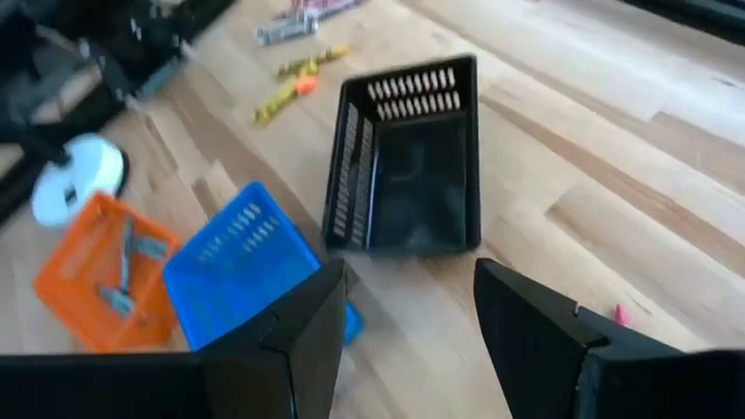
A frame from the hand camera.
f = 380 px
For the blue basket at (247, 257) to get to the black basket at (402, 191), it must be dragged across the image to the right.
The orange basket at (82, 268), when compared with the blue basket at (247, 257) in the photo, sits on the left.
The vertical direction in the picture that takes the black basket at (402, 191) to the orange basket at (82, 268) is down.
Along the image's vertical axis, the blue basket at (247, 257) is displaced from the black basket at (402, 191) in this direction: down.
